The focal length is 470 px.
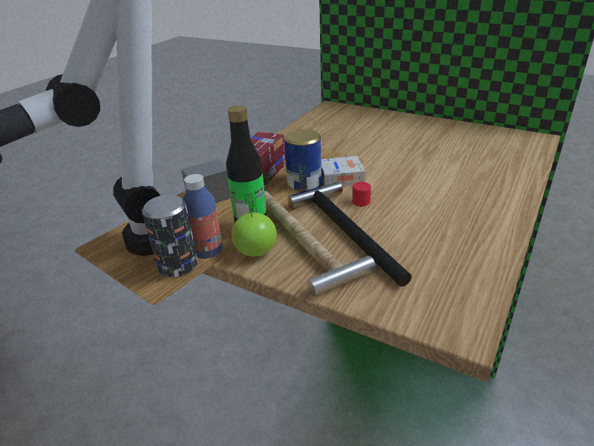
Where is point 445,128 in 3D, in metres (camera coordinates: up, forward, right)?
(0.243, 1.209, 0.383)

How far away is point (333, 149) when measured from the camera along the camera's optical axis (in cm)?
114.1

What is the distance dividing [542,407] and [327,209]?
46.73 inches

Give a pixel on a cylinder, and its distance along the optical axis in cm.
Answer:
(361, 194), 90.0 cm

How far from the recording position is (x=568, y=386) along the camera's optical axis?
1.604 meters

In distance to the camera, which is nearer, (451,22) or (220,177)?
(220,177)

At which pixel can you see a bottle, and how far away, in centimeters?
(203, 217), 75.5 centimeters

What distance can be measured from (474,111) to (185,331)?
1352 mm

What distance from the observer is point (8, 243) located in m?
2.485

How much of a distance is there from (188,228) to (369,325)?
314mm

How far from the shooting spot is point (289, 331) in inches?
73.76

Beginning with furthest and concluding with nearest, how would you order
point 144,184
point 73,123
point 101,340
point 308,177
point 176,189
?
point 176,189 > point 101,340 > point 308,177 > point 144,184 > point 73,123

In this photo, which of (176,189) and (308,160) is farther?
(176,189)

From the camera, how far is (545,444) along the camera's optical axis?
1.438m

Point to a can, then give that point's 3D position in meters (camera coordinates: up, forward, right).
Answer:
[303,159], at (0.126, 0.930, 0.013)

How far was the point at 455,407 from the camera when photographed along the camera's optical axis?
1556 mm

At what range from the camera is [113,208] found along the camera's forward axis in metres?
2.734

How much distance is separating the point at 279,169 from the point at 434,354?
56.6 centimetres

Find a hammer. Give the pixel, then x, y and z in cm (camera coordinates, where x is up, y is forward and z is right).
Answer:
(320, 253), at (-5.0, 75.7, 3.8)

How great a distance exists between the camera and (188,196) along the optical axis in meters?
0.746

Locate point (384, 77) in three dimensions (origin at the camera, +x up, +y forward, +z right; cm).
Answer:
(40.2, 129.7, 24.2)
